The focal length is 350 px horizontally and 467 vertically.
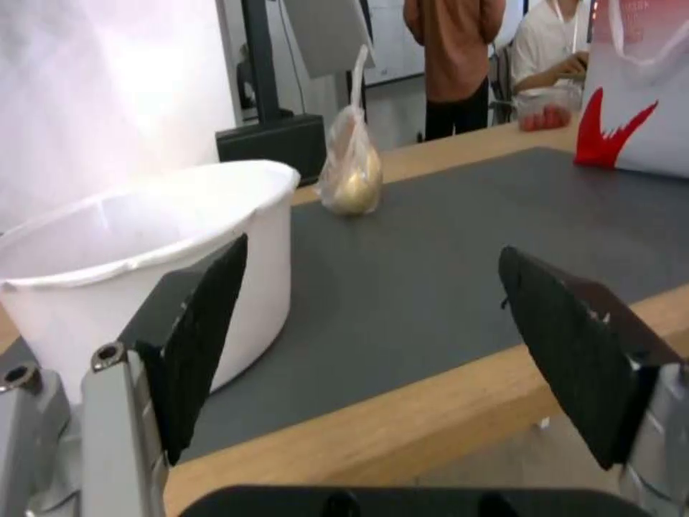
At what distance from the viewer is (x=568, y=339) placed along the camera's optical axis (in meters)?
0.098

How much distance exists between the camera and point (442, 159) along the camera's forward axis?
688 millimetres

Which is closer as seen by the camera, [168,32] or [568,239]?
[568,239]

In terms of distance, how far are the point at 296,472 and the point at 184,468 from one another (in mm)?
70

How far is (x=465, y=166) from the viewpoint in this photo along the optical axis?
62.2 centimetres

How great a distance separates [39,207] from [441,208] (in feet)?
2.543

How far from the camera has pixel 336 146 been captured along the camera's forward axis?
484mm

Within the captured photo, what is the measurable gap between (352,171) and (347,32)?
1.485 m

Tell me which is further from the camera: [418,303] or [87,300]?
[418,303]

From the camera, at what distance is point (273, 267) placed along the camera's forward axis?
0.869 ft

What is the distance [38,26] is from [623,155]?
97.6cm

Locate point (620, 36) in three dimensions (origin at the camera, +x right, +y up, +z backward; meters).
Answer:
(0.354, 0.214, -0.442)

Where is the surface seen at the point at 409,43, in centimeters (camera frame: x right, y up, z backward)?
(53.1, 131.5, -281.3)

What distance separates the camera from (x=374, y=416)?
219 millimetres

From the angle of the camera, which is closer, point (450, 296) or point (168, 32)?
point (450, 296)

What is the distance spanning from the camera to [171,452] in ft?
0.287

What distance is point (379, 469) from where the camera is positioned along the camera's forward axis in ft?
0.667
